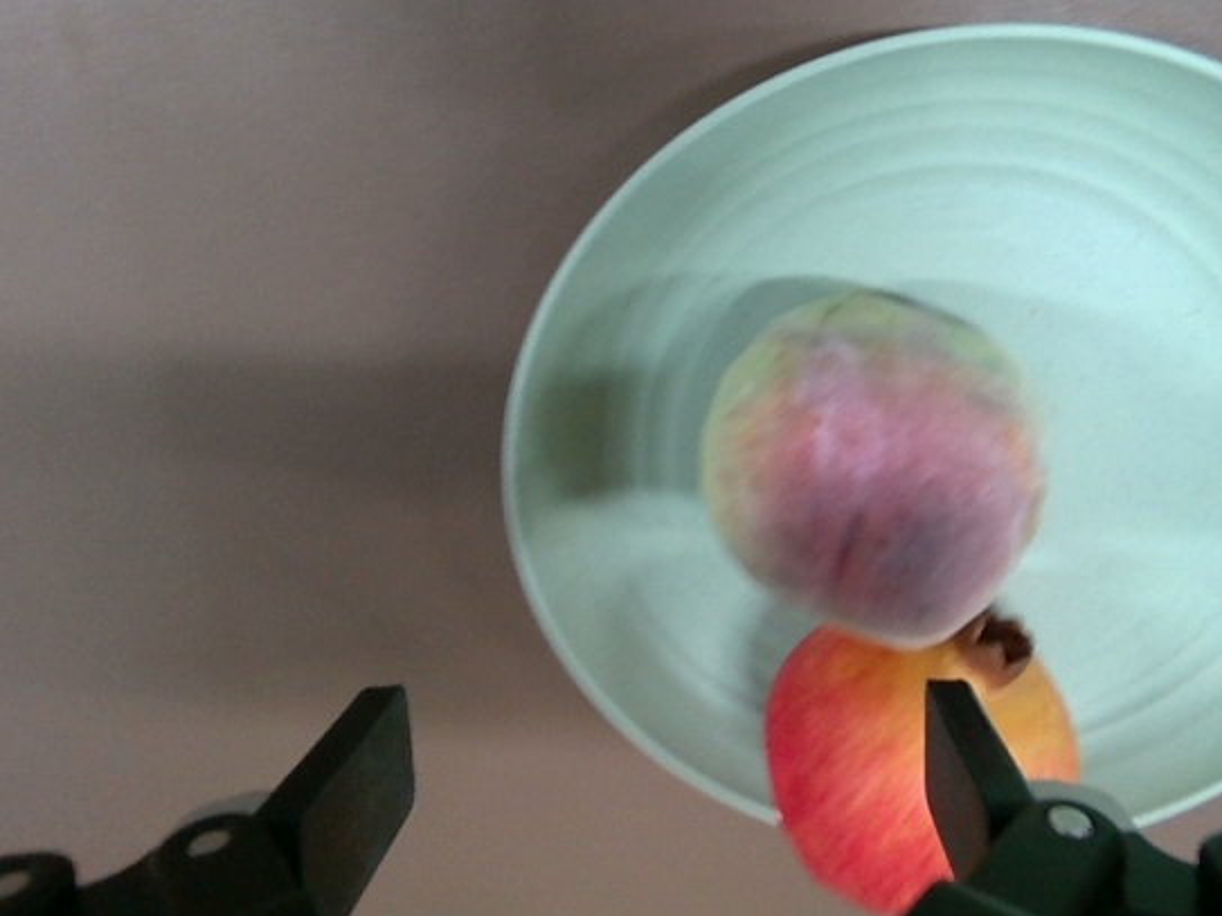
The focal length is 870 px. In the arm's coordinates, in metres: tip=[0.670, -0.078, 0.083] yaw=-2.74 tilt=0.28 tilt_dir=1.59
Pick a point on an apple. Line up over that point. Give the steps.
Apple: pixel (890, 770)
Spot straight below the gripper: (714, 492)
Error right in the image ≈ 0.046 m
Error up in the image ≈ -0.042 m
Image right, in the arm's axes = (cos(yaw), sin(yaw)) = (cos(-2.74), sin(-2.74)) = (-0.920, -0.391)
Image up, in the arm's axes = (-sin(yaw), cos(yaw)) = (0.391, -0.920)
Move = error right × image right + error up × image up = 0.046 × (-0.920, -0.391) + (-0.042) × (0.391, -0.920) = (-0.059, 0.021) m
Goal = tip + move = (0.670, -0.078) + (-0.059, 0.021) = (0.611, -0.057) m
Distance to move = √((-0.059)² + 0.021²) = 0.063 m
Already lined up (within 0.02 m)? 0.063 ≥ 0.02, so no
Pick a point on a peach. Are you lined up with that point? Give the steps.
Peach: pixel (872, 467)
Spot straight below the gripper: (714, 492)
Error right in the image ≈ 0.038 m
Error up in the image ≈ 0.037 m
Image right, in the arm's axes = (cos(yaw), sin(yaw)) = (cos(-2.74), sin(-2.74)) = (-0.920, -0.391)
Image up, in the arm's axes = (-sin(yaw), cos(yaw)) = (0.391, -0.920)
Move = error right × image right + error up × image up = 0.038 × (-0.920, -0.391) + 0.037 × (0.391, -0.920) = (-0.020, -0.049) m
Goal = tip + move = (0.670, -0.078) + (-0.020, -0.049) = (0.650, -0.127) m
Distance to move = √((-0.020)² + (-0.049)²) = 0.053 m
Lined up (within 0.02 m)? 0.053 ≥ 0.02, so no
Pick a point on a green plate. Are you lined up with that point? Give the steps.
Green plate: pixel (1218, 266)
Spot straight below the gripper: (714, 492)
Error right in the image ≈ 0.120 m
Error up in the image ≈ 0.065 m
Image right, in the arm's axes = (cos(yaw), sin(yaw)) = (cos(-2.74), sin(-2.74)) = (-0.920, -0.391)
Image up, in the arm's axes = (-sin(yaw), cos(yaw)) = (0.391, -0.920)
Move = error right × image right + error up × image up = 0.120 × (-0.920, -0.391) + 0.065 × (0.391, -0.920) = (-0.085, -0.107) m
Goal = tip + move = (0.670, -0.078) + (-0.085, -0.107) = (0.585, -0.185) m
Distance to move = √((-0.085)² + (-0.107)²) = 0.137 m
Lined up (within 0.02 m)? 0.137 ≥ 0.02, so no
